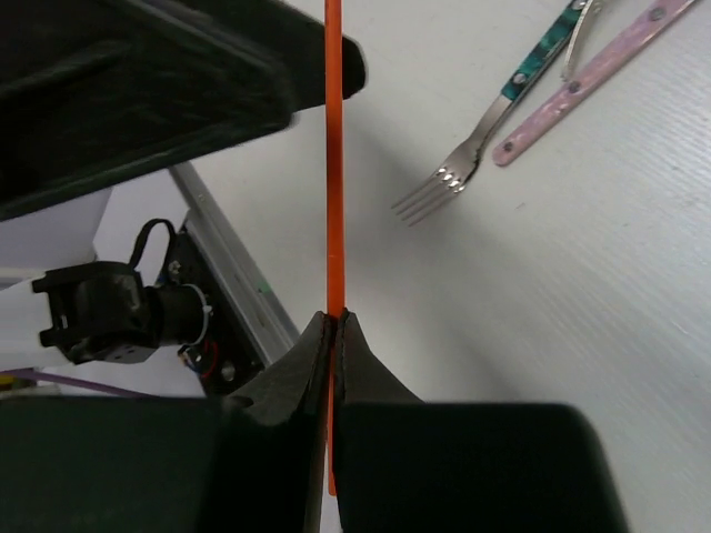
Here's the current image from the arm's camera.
The point at (497, 29) appears at a camera distance of 27.5 centimetres.
The thin orange chopstick seen at (332, 167) appears at a camera distance of 13.1 centimetres.
In this photo, of the point at (638, 311) and the point at (508, 152), the more distant one is the point at (508, 152).
